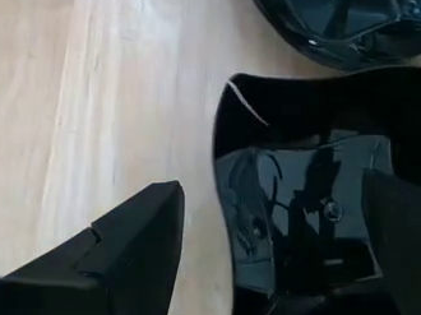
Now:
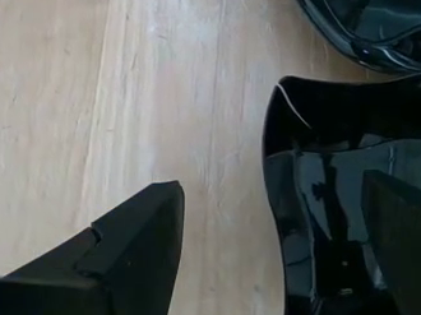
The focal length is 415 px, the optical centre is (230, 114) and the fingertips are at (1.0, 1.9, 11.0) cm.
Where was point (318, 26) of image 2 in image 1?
[275, 24]
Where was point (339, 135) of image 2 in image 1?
[300, 132]
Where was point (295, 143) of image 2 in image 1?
[252, 141]
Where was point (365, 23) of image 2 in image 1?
[326, 21]
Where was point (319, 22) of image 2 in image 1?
[276, 20]
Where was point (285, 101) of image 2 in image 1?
[237, 98]
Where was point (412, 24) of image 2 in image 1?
[374, 22]
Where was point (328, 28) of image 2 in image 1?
[289, 27]
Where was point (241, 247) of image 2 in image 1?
[201, 245]
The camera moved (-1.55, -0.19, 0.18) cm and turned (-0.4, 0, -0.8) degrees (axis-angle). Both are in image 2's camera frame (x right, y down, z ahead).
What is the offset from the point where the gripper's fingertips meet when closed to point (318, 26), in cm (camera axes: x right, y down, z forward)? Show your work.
Match in image 1: (275, 24)
Lens distortion: small
With the camera's turn undone = (275, 24) rotated by (0.4, 0, 0.8) degrees = (276, 22)
Shift in x = 276 - 318 = -42 px
Pixels from centre = 276 - 230 = 46 px
Depth = (focal length · move right - pixels from centre · move ahead) / shift = (415 · (-1.55) - 46 · 0.18) / (-42) = (-643.25 - 8.28) / (-42) = -651.53 / (-42) = 15.5 cm
Right of the camera = (x - centre x) · depth / focal length = (318 - 230) · 15.5 / 415 = 3.3 cm
Down from the camera = (y - centre y) · depth / focal length = (26 - 114) · 15.5 / 415 = -3.3 cm
Offset = (right, down, depth) - fingertips = (3.3, -3.3, 15.5) - (1.0, 1.9, 11.0) = (2.3, -5.2, 4.5) cm
Between the fingers? no
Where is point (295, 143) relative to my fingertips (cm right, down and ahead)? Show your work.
Match in image 1: (252, 141)
Lens distortion: small
With the camera's turn undone = (252, 141) rotated by (0.4, 0, 0.8) degrees = (252, 138)
Shift in x = 252 - 295 = -43 px
Pixels from centre = 252 - 230 = 22 px
Depth = (focal length · move right - pixels from centre · move ahead) / shift = (415 · (-1.55) - 22 · 0.18) / (-43) = (-643.25 - 3.96) / (-43) = -647.21 / (-43) = 15.1 cm
Right of the camera = (x - centre x) · depth / focal length = (295 - 230) · 15.1 / 415 = 2.4 cm
Down from the camera = (y - centre y) · depth / focal length = (143 - 114) · 15.1 / 415 = 1.1 cm
Offset = (right, down, depth) - fingertips = (2.4, 1.1, 15.1) - (1.0, 1.9, 11.0) = (1.4, -0.8, 4.1) cm
Between the fingers? no
